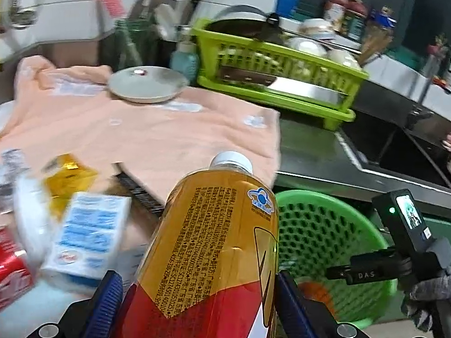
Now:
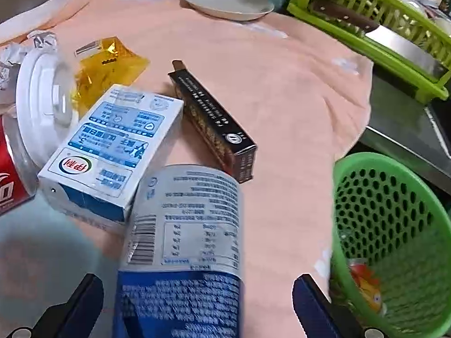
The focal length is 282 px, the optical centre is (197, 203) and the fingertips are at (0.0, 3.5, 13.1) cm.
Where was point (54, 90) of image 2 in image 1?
[42, 207]
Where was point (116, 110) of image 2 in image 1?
[84, 213]
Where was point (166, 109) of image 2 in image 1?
[119, 207]
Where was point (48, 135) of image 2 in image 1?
[44, 240]
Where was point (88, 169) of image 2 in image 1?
[77, 259]
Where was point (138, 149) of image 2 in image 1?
[107, 239]
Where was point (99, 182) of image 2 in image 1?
[87, 266]
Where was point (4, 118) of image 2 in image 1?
[8, 230]
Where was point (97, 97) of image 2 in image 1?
[66, 204]
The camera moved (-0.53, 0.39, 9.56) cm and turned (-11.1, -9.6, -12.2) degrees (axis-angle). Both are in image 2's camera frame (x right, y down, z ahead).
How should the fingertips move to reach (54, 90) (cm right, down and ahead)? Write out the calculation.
Same point in image 1: (42, 207)
Lens distortion: noticeable, but triangulation still works here
Corrected for the turn = (42, 207) rotated by (11.1, 9.6, 12.2) degrees = (104, 127)
Parallax in x = 104 − 54 = 50 px
Pixels from centre = 104 − 197 = -93 px
Depth = (focal length × move right − pixels from centre × move ahead) ÷ parallax = (282 × (-0.53) − (-93) × 9.56) ÷ 50 = (-149.46 − (-889.08)) ÷ 50 = 739.62 ÷ 50 = 14.8 cm
Right of the camera ≈ -8.9 cm
Down from the camera ≈ -7.0 cm
Offset = (right, down, depth) − fingertips = (-8.9, -7.0, 14.8) − (0.0, 3.5, 13.1) = (-8.9, -10.5, 1.7) cm
Would closing now pinch that exact spot? no
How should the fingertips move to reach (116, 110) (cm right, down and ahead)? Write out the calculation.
Same point in image 1: (84, 213)
Lens distortion: too large to triangulate
Estimated depth ≈ 19.6 cm
Right of the camera ≈ -6.1 cm
Down from the camera ≈ -6.9 cm
Offset = (right, down, depth) − fingertips = (-6.1, -6.9, 19.6) − (0.0, 3.5, 13.1) = (-6.1, -10.4, 6.5) cm
Would closing now pinch that exact spot? no
